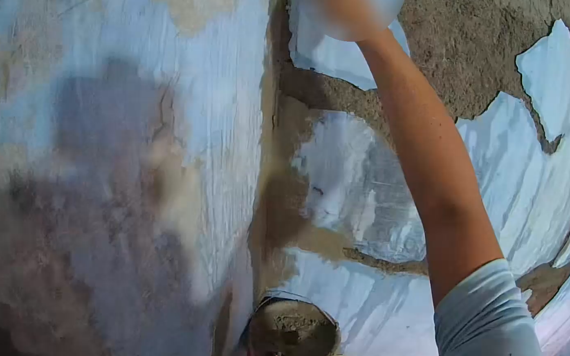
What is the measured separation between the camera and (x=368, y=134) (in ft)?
1.520

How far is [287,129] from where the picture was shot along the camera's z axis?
0.499 m

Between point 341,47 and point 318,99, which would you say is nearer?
point 341,47

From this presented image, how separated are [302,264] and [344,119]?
0.394m

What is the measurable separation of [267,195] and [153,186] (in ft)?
1.256

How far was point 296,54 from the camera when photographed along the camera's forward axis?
428mm

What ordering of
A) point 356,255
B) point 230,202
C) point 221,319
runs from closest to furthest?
1. point 230,202
2. point 221,319
3. point 356,255

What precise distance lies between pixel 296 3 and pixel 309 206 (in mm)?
426

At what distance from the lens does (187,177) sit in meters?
0.259

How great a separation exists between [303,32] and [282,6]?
67mm

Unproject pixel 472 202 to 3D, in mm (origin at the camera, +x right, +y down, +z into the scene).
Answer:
(194, 29, 206)

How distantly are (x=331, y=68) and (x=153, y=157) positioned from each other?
35.9 centimetres

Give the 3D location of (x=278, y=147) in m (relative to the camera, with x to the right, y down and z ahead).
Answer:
(-0.013, -0.062, 0.519)

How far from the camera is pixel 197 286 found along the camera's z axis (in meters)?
0.319

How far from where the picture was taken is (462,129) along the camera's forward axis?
40.2 centimetres

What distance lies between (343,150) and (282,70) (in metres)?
0.198

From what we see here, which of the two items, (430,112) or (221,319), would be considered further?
(221,319)

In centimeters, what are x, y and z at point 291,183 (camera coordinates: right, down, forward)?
(1.4, 1.1, 54.8)

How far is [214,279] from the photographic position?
371mm

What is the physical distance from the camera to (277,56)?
438mm

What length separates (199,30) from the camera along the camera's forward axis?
20.8cm

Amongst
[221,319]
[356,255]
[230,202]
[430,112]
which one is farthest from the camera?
[356,255]
